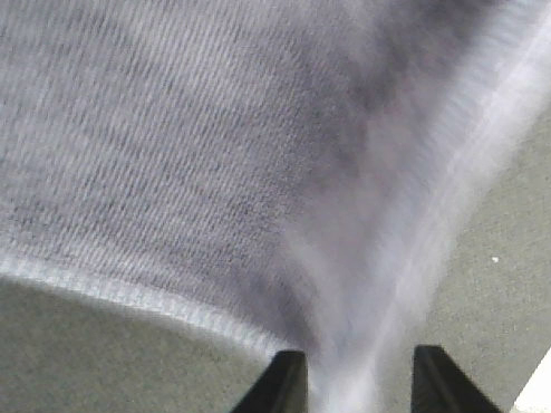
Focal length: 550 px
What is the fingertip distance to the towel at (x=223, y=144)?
7 cm
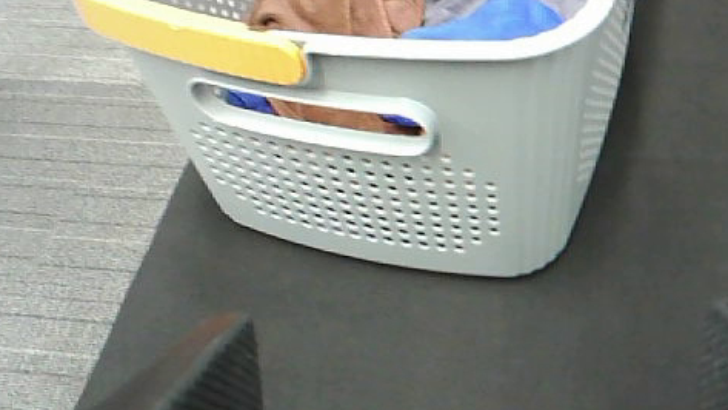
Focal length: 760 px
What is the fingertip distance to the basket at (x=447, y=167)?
24 cm
